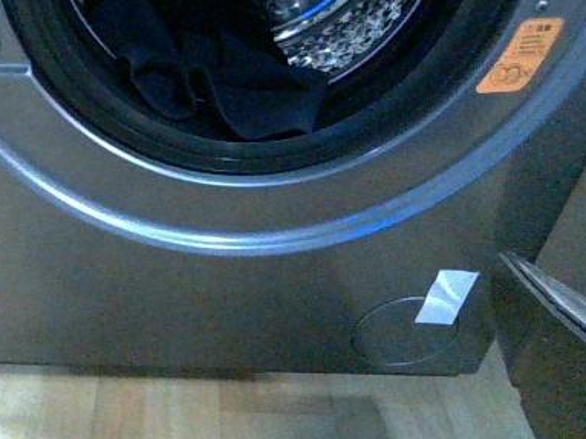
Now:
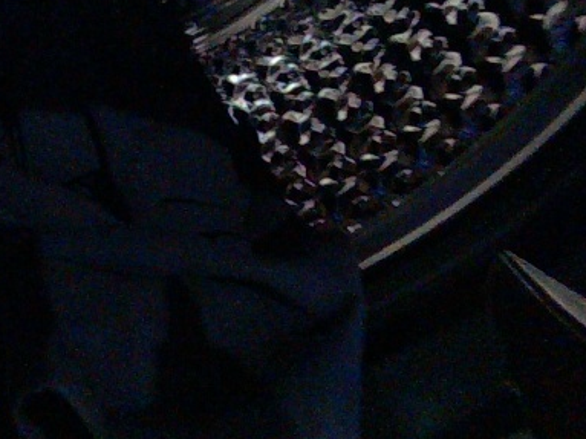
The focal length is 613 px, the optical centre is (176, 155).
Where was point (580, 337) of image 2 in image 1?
on the gripper
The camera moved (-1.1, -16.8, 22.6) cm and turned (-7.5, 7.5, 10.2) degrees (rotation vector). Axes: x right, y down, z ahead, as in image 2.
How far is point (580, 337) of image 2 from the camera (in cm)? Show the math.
Same point in image 1: it moves with the camera, so can't triangulate
Estimated depth ~ 7.8 cm
